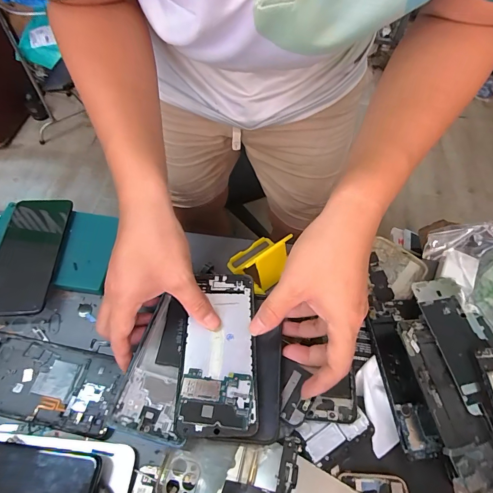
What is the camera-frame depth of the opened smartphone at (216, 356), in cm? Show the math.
Edge pixels: (216, 275), (216, 437)
Real size parallel to the image plane: about 16.1 cm
Size in pixels = 437 - 275 = 162 px
Focal length: about 340 px
Depth = focal length * real size / size in pixels = 340 * 16.1 / 162 = 33.8 cm
